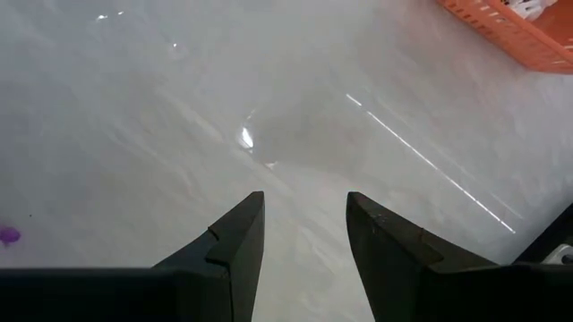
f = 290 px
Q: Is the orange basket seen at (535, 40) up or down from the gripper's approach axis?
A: Up
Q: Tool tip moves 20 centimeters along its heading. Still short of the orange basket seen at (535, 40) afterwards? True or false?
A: False
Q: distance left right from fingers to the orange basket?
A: 15 centimeters to the right
